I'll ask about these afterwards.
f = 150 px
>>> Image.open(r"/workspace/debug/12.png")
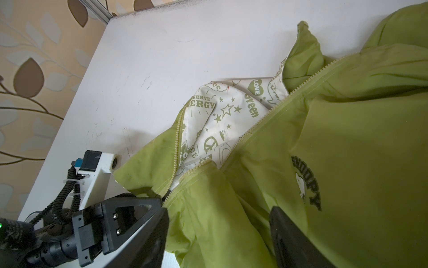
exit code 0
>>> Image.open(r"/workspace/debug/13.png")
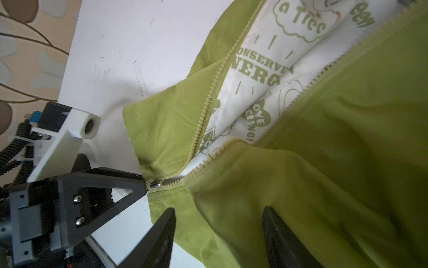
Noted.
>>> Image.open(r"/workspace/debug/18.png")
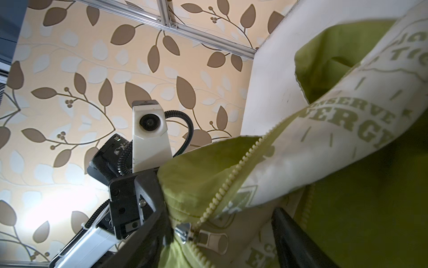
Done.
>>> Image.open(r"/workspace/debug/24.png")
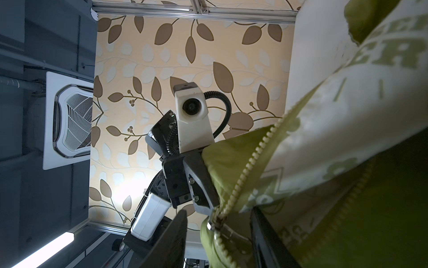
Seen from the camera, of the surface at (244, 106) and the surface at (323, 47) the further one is the surface at (244, 106).
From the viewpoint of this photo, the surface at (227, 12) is 64.6 cm away.
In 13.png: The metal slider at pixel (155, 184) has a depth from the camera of 20.7 cm.
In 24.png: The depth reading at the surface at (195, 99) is 19.2 cm.
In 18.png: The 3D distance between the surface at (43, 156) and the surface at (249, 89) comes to 87.4 cm.
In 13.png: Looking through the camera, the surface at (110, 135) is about 30.0 cm away.
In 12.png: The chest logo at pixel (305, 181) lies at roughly 14.5 cm from the camera.
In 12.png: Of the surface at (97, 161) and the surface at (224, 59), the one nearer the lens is the surface at (97, 161).
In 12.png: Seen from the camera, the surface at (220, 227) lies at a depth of 16.0 cm.
